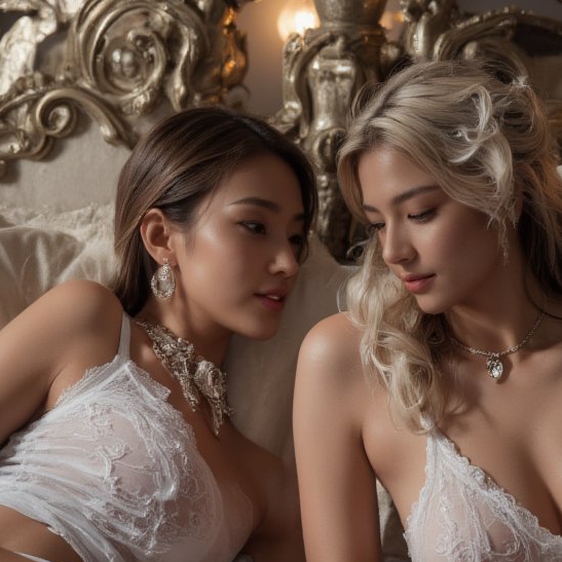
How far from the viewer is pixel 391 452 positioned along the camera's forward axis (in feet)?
6.18

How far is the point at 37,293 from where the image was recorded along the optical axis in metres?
2.37

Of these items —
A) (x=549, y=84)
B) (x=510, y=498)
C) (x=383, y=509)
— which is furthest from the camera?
(x=549, y=84)

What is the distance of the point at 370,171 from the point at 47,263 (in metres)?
0.78

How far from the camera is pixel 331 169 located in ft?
8.95

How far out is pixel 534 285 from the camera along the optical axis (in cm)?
196

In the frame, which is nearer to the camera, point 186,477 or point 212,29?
point 186,477

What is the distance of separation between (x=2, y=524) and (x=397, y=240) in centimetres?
72

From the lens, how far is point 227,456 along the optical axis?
6.74ft

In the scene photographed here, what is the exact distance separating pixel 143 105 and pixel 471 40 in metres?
0.75

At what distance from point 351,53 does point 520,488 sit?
1261 millimetres

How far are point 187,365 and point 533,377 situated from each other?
0.59 m

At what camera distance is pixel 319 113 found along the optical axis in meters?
2.78

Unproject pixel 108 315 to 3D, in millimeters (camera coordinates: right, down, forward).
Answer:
(-285, 58, 2063)

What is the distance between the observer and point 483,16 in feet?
8.75

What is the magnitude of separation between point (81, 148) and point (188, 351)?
93cm

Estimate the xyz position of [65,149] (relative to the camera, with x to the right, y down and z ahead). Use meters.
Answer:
(-0.49, -0.30, 2.90)

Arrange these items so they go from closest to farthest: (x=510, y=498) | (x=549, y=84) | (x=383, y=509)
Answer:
(x=510, y=498)
(x=383, y=509)
(x=549, y=84)

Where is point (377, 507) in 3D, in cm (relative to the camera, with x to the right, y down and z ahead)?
(15, 36, 196)

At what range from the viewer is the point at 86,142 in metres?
2.89

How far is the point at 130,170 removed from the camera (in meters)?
2.28

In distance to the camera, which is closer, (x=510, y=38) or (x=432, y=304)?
(x=432, y=304)

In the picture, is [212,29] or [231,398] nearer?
[231,398]
